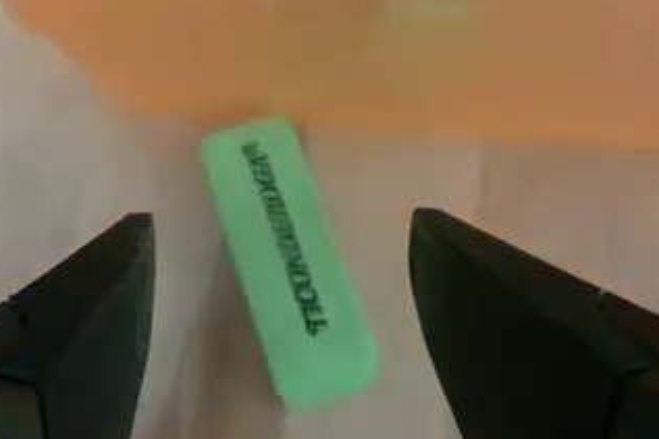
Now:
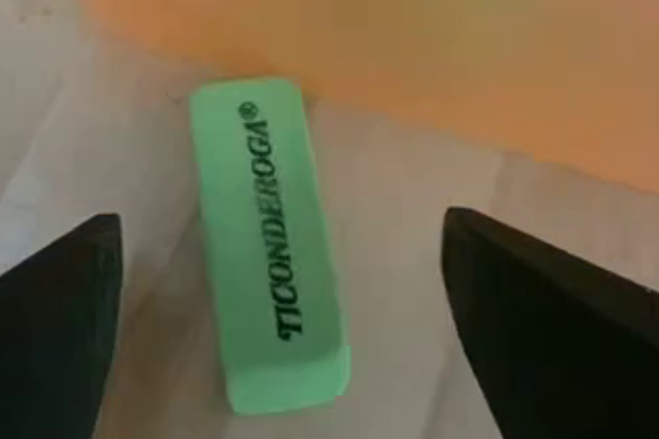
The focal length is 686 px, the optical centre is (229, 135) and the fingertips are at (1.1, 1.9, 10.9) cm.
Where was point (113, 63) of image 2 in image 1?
[133, 132]
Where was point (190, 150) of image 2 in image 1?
[207, 192]
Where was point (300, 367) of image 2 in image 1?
[333, 357]
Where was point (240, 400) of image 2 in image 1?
[288, 395]
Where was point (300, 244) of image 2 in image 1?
[312, 253]
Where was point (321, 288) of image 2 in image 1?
[337, 287]
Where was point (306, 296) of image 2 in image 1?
[325, 295]
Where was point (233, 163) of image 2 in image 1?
[245, 194]
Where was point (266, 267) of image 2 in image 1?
[287, 276]
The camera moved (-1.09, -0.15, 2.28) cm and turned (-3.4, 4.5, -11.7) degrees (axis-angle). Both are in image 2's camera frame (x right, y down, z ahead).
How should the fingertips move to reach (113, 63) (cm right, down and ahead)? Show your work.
Match in image 1: (133, 132)
Lens distortion: small
Without the rotation = (133, 132) rotated by (3.4, -4.5, 11.7) degrees = (84, 66)
Shift in x = 84 - 113 = -29 px
Pixels from centre = 84 - 229 = -145 px
Depth = (focal length × move right - pixels from centre × move ahead) / shift = (686 × (-1.09) - (-145) × 2.28) / (-29) = (-747.74 - (-330.6)) / (-29) = -417.14 / (-29) = 14.4 cm
Right of the camera = (x - centre x) × depth / focal length = (113 - 229) × 14.4 / 686 = -2.4 cm
Down from the camera = (y - centre y) × depth / focal length = (63 - 135) × 14.4 / 686 = -1.5 cm
From the fingertips = (right, down, depth) - fingertips = (-2.4, -1.5, 14.4) - (1.1, 1.9, 10.9) = (-3.5, -3.4, 3.5) cm
Between the fingers? no
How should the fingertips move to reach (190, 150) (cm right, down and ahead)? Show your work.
Match in image 1: (207, 192)
Lens distortion: small
Without the rotation = (207, 192) rotated by (3.4, -4.5, 11.7) degrees = (146, 140)
Shift in x = 146 - 190 = -44 px
Pixels from centre = 146 - 229 = -83 px
Depth = (focal length × move right - pixels from centre × move ahead) / shift = (686 × (-1.09) - (-83) × 2.28) / (-44) = (-747.74 - (-189.24)) / (-44) = -558.5 / (-44) = 12.7 cm
Right of the camera = (x - centre x) × depth / focal length = (190 - 229) × 12.7 / 686 = -0.7 cm
Down from the camera = (y - centre y) × depth / focal length = (150 - 135) × 12.7 / 686 = 0.3 cm
From the fingertips = (right, down, depth) - fingertips = (-0.7, 0.3, 12.7) - (1.1, 1.9, 10.9) = (-1.8, -1.6, 1.8) cm
Between the fingers? no
